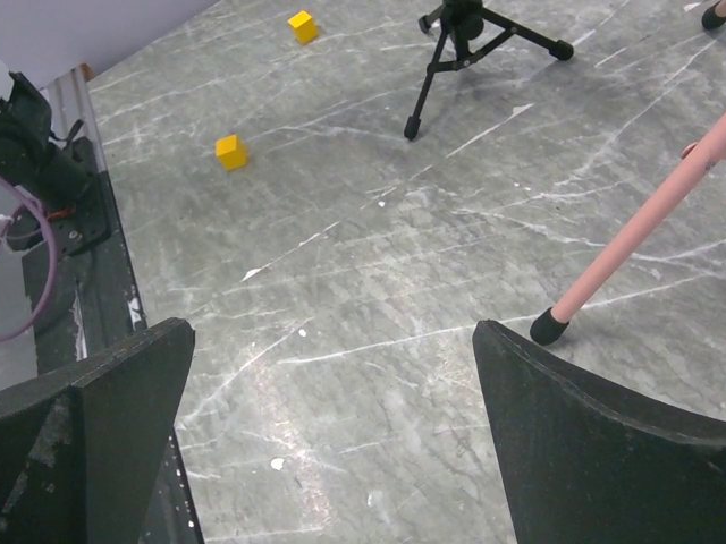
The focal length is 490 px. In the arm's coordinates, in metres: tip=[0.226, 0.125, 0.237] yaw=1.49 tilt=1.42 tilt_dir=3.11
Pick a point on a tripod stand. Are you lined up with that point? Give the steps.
Tripod stand: pixel (461, 27)
Where the gripper would land if lowered straight down: (438, 464)
Error right in the picture ≈ 0.063 m
Error up in the picture ≈ 0.371 m
Picture right, in the arm's axes = (cos(yaw), sin(yaw)) = (cos(1.49), sin(1.49)) = (0.081, 0.997)
Picture up, in the arm's axes = (-sin(yaw), cos(yaw)) = (-0.997, 0.081)
Move = error right × picture right + error up × picture up = 0.063 × (0.081, 0.997) + 0.371 × (-0.997, 0.081) = (-0.365, 0.093) m
Goal = tip + move = (0.226, 0.125) + (-0.365, 0.093) = (-0.139, 0.218) m
Length of the move = √((-0.365)² + 0.093²) = 0.377 m
Lined up (within 0.02 m)? 0.377 ≥ 0.02, so no
